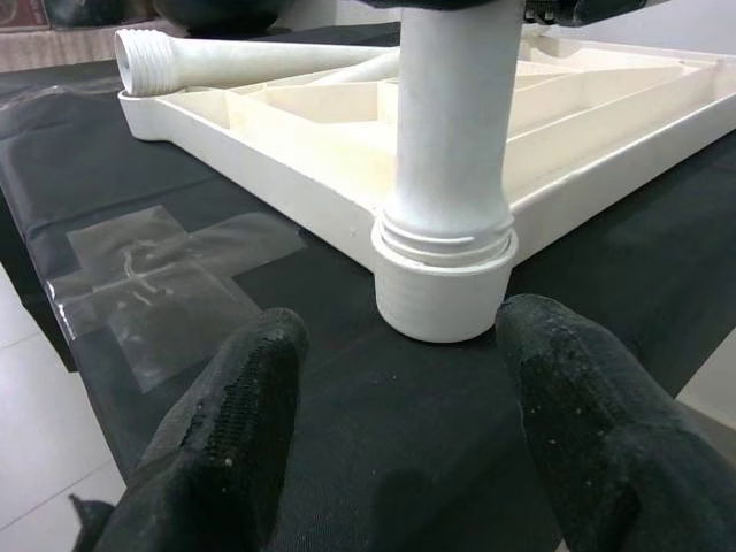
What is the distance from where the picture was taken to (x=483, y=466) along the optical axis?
0.457 feet

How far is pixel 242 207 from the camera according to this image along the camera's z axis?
0.271 meters

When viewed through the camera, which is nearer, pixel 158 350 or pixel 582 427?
pixel 582 427

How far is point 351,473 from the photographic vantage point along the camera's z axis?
0.136 metres

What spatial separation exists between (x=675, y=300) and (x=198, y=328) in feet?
0.684

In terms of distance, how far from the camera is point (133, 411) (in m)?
0.151

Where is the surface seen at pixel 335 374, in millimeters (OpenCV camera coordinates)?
(-14, 34, 166)

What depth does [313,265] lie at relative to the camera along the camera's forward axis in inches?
8.68

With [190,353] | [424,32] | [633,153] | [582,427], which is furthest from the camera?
[633,153]

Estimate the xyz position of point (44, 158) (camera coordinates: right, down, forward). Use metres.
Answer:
(-0.245, -0.089, 0.336)

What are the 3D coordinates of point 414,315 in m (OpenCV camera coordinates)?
(0.015, 0.014, 0.172)

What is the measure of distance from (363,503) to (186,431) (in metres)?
0.083

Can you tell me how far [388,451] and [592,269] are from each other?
13.6 cm

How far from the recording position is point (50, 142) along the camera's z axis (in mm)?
362

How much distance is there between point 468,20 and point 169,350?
150mm

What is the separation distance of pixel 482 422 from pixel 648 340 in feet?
0.289

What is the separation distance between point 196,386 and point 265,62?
0.388 meters

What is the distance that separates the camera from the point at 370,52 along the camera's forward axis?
435 millimetres

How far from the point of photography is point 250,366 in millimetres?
73

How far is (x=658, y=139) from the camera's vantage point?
26.1cm

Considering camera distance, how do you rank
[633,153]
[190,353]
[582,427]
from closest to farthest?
1. [582,427]
2. [190,353]
3. [633,153]

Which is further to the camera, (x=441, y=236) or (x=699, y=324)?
(x=699, y=324)

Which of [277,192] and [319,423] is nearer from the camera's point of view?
[319,423]
